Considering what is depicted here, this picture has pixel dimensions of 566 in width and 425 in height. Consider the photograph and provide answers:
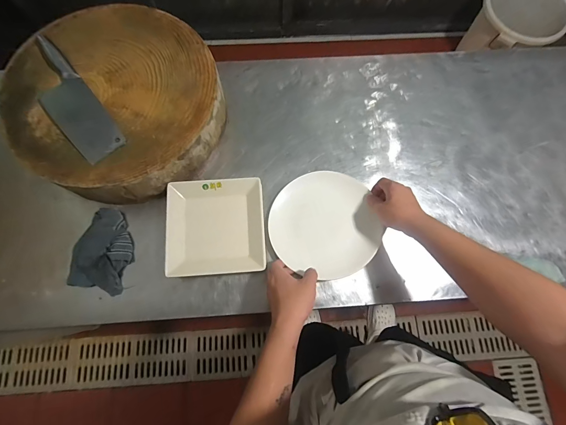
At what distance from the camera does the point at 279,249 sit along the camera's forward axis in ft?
2.00

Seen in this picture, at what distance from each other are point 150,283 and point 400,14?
1958 millimetres

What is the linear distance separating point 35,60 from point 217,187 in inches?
17.94

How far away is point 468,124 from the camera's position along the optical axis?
0.71 metres

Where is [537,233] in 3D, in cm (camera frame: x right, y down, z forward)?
(55.4, 4.6, 65.2)

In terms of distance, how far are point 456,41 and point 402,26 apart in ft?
1.12

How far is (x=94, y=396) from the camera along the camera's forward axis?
1311 millimetres

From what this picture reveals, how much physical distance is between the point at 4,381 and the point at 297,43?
2.24m

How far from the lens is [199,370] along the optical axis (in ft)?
4.38

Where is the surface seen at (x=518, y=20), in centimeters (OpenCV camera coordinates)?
(114.8, -93.4, 146.3)

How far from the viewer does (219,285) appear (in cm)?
60.2

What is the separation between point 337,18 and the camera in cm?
174.8

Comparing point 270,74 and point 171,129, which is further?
point 270,74

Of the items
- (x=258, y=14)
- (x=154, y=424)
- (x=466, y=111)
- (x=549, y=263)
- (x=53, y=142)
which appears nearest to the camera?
(x=53, y=142)

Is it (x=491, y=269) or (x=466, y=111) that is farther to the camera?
(x=466, y=111)

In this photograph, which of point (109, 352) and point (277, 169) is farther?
point (109, 352)

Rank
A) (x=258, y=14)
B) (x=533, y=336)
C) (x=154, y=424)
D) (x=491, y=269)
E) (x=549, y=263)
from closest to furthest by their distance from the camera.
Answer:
(x=533, y=336), (x=491, y=269), (x=549, y=263), (x=154, y=424), (x=258, y=14)

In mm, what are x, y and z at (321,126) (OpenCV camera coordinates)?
(90, -200, 702)

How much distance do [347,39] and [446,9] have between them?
22.16 inches

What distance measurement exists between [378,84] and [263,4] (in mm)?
1222

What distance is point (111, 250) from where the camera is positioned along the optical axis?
603 millimetres

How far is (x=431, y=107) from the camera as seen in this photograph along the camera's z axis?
0.73 metres

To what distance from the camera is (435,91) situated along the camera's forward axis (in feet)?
2.42
